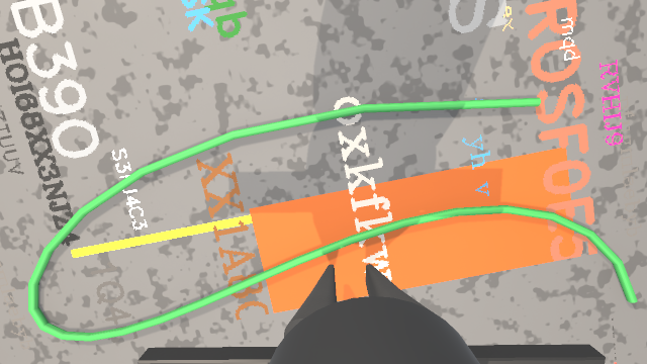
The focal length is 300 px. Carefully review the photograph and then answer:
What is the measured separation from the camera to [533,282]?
0.529 feet

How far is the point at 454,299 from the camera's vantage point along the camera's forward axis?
0.534 ft

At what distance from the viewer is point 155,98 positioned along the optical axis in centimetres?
15.0

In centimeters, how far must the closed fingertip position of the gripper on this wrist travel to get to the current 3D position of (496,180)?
9.0

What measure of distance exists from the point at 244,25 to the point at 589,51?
0.170m

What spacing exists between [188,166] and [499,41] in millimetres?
168

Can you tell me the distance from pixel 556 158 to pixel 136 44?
21.9 centimetres

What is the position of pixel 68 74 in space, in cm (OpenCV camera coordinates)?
(-12.8, -5.4, 14.8)

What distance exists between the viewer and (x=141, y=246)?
0.524 ft

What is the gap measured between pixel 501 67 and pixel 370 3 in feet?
0.236

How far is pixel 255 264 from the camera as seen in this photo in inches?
6.33

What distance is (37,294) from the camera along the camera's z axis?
0.162 m

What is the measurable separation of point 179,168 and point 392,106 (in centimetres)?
11.3

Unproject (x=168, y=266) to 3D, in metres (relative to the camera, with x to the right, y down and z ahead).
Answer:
(-0.084, 0.046, 0.161)

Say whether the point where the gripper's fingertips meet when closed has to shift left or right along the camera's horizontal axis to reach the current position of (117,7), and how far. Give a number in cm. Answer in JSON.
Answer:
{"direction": "left", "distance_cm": 11.3}

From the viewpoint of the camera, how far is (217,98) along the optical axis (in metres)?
0.149

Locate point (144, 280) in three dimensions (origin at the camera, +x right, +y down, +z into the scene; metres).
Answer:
(-0.098, 0.054, 0.162)

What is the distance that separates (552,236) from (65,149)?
0.852 ft

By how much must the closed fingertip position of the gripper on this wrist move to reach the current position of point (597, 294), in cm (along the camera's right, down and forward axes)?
(13.7, 1.5, 1.3)

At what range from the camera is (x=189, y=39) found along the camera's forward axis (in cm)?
14.6

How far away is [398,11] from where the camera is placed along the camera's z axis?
0.144m
